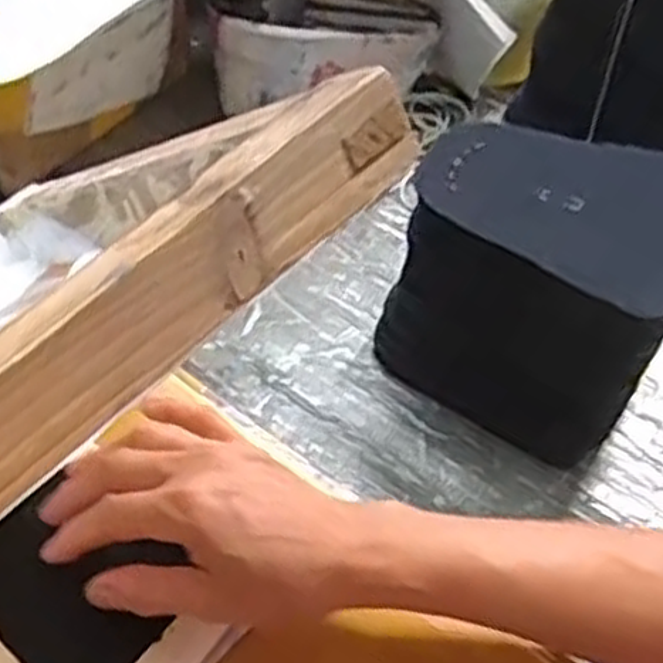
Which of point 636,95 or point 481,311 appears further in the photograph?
point 636,95

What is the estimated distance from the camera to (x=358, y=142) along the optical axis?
307mm

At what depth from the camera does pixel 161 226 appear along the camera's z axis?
27.6 cm

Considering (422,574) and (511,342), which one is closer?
(422,574)

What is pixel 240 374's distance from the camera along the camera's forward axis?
59.0 cm

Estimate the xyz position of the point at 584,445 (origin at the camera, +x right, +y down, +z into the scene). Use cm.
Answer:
(13.1, 6.2, 53.8)

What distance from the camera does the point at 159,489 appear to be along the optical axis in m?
0.386

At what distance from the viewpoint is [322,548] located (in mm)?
388

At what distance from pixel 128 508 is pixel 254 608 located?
0.066m

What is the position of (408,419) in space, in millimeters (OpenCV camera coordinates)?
(43, 51, 572)

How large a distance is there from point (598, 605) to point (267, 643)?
14.0 centimetres

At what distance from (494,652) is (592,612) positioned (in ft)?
0.210

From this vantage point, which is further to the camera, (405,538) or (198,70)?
(198,70)

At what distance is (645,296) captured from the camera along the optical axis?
482 millimetres

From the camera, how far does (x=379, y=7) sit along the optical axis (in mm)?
717

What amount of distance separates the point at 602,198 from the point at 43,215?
268 millimetres

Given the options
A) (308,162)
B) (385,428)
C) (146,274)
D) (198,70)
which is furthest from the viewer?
(198,70)

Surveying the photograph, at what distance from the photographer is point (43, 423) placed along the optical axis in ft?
0.798

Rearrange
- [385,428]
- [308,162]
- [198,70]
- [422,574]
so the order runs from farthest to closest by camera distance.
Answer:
[198,70] → [385,428] → [422,574] → [308,162]

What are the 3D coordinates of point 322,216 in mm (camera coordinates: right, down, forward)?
(-3, -33, 301)

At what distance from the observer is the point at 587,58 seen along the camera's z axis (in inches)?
26.09

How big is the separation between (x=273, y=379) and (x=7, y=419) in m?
0.354
